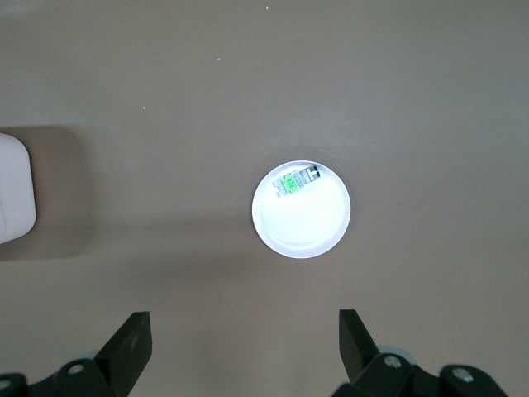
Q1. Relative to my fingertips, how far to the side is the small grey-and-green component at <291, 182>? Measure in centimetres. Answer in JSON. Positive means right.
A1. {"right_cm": 6.0}

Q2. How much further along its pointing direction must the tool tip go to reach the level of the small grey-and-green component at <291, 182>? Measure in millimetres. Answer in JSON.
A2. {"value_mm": 422}

